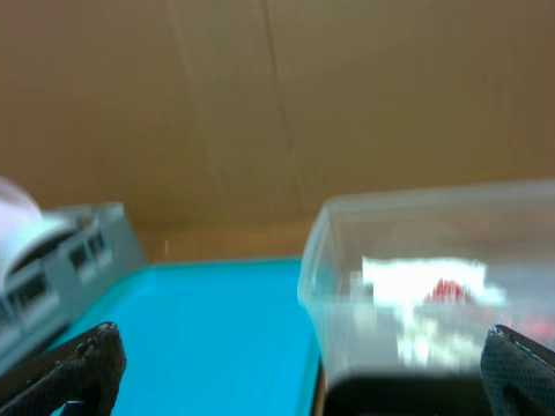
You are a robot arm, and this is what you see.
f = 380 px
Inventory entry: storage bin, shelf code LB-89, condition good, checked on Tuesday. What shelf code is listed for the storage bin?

LB-89

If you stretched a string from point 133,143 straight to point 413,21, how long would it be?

0.500 meters

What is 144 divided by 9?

16

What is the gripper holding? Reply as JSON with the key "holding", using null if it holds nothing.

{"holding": null}

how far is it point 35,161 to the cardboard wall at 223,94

0.429 meters

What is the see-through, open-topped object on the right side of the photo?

A clear plastic bin

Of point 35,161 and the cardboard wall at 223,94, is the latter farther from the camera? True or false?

False

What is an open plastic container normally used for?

It is used for storing and carrying small items.

